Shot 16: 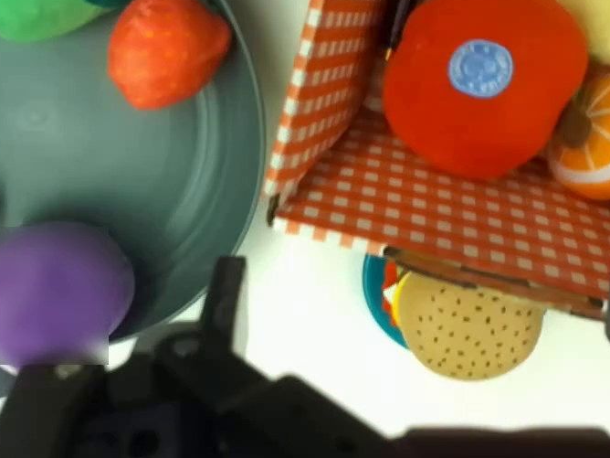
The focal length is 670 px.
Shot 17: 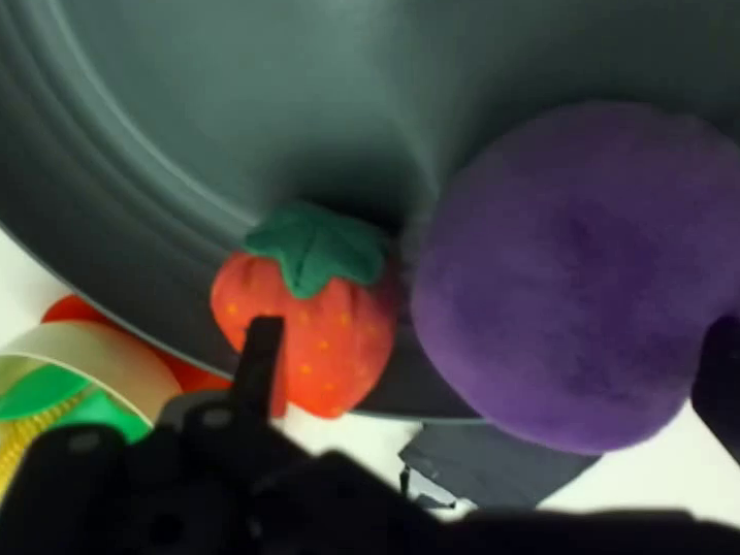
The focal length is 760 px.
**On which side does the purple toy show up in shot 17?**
Right

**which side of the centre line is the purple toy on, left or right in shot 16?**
Left

